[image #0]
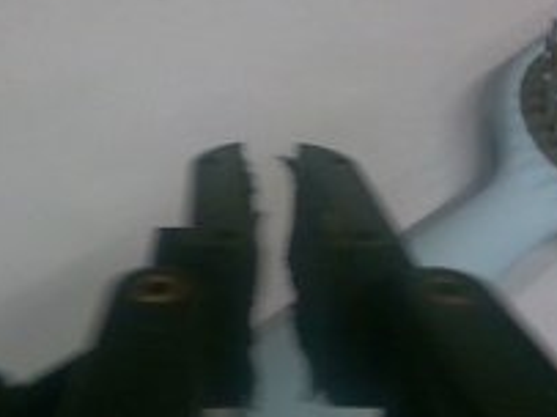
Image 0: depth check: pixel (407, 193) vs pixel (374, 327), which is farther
pixel (407, 193)
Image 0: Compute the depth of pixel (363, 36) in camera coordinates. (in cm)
21.7cm
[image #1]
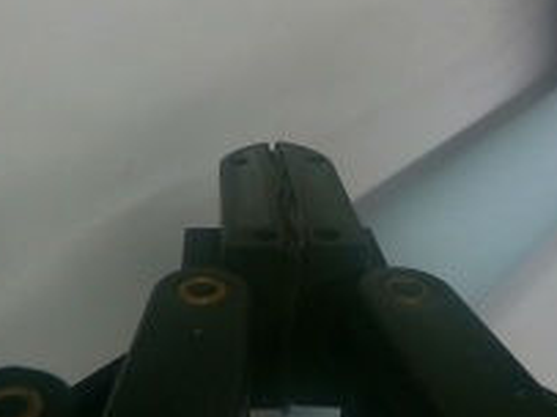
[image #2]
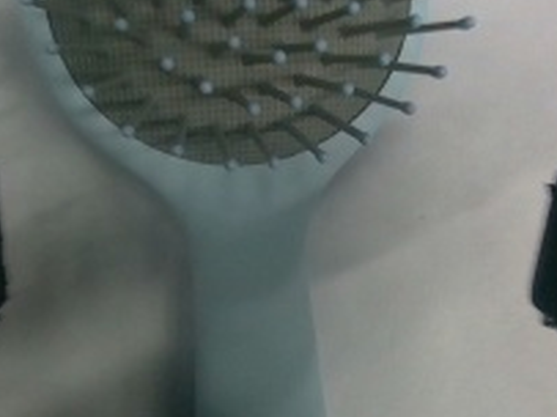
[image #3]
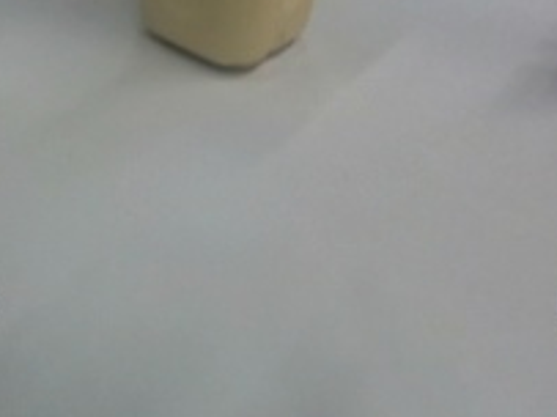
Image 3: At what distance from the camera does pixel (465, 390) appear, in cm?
21.4cm
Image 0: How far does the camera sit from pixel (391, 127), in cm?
20.1cm
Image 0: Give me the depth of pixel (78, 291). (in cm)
17.2cm
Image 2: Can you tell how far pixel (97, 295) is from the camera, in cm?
11.5cm
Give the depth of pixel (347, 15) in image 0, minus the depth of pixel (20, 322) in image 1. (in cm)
9.5cm
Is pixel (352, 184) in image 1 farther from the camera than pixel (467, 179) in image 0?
no
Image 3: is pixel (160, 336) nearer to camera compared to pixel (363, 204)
yes
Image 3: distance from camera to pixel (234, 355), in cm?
20.7cm
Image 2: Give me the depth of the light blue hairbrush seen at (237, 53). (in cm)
8.9cm
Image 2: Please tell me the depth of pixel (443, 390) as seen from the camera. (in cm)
13.4cm
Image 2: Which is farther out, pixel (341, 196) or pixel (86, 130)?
pixel (341, 196)
